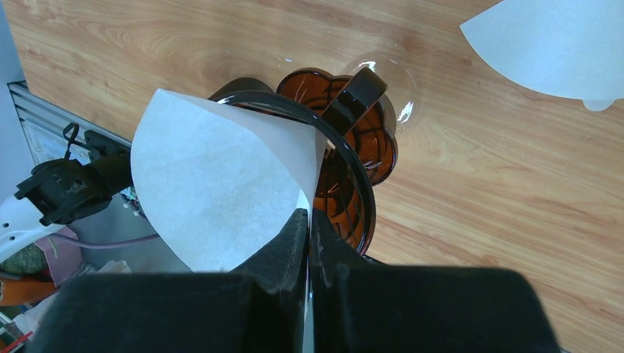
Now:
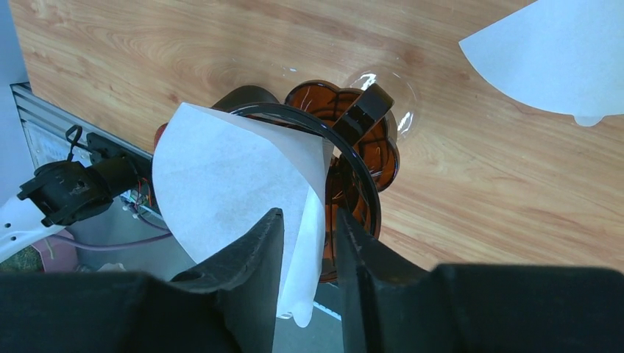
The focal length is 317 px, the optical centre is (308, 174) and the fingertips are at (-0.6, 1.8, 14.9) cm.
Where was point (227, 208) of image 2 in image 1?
[215, 204]
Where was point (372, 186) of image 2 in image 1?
[365, 178]
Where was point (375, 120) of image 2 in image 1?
[367, 107]
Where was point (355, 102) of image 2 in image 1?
[345, 87]
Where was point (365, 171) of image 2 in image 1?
[357, 163]
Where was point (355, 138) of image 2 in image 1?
[346, 127]
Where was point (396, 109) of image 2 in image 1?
[394, 97]
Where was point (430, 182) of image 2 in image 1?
[432, 173]
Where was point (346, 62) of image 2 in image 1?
[343, 50]
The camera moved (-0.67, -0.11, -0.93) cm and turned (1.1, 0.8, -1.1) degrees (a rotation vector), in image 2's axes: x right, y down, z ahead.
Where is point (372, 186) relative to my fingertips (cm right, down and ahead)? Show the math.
In image 1: (365, 178)
Lens distortion: small
Corrected for the turn = (365, 178) rotated by (-1.1, -0.8, 1.1) degrees = (360, 185)
Parallax in x = 360 − 372 = -12 px
Pixels from centre = 360 − 308 = 52 px
Depth = (focal length × move right − pixels from centre × move ahead) / parallax = (317 × (-0.67) − 52 × (-0.93)) / (-12) = (-212.39 − (-48.36)) / (-12) = -164.03 / (-12) = 13.7 cm
Right of the camera = (x − centre x) × depth / focal length = (372 − 308) × 13.7 / 317 = 2.8 cm
Down from the camera = (y − centre y) × depth / focal length = (186 − 174) × 13.7 / 317 = 0.5 cm
From the fingertips = (right, down, depth) − fingertips = (2.8, 0.5, 13.7) − (-0.6, 1.8, 14.9) = (3.4, -1.3, -1.2) cm
Between the fingers? maybe
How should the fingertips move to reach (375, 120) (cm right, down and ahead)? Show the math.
In image 1: (367, 107)
Lens distortion: small
Corrected for the turn = (367, 107) rotated by (-1.1, -0.8, 1.1) degrees = (363, 115)
Parallax in x = 363 − 375 = -12 px
Pixels from centre = 363 − 308 = 55 px
Depth = (focal length × move right − pixels from centre × move ahead) / parallax = (317 × (-0.67) − 55 × (-0.93)) / (-12) = (-212.39 − (-51.15)) / (-12) = -161.24 / (-12) = 13.4 cm
Right of the camera = (x − centre x) × depth / focal length = (375 − 308) × 13.4 / 317 = 2.8 cm
Down from the camera = (y − centre y) × depth / focal length = (120 − 174) × 13.4 / 317 = -2.3 cm
From the fingertips = (right, down, depth) − fingertips = (2.8, -2.3, 13.4) − (-0.6, 1.8, 14.9) = (3.4, -4.1, -1.5) cm
Between the fingers? no
